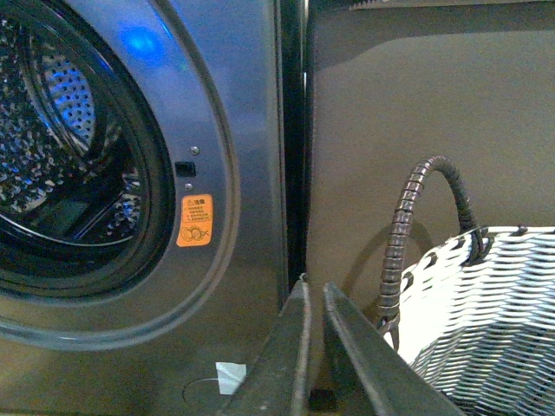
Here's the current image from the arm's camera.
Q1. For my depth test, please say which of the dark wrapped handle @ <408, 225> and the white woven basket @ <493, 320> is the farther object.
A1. the white woven basket

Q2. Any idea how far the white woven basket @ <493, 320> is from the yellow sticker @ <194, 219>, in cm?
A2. 32.4 cm

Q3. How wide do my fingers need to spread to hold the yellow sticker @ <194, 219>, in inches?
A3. 1.3 in

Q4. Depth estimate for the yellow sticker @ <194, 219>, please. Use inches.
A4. 13.6 in

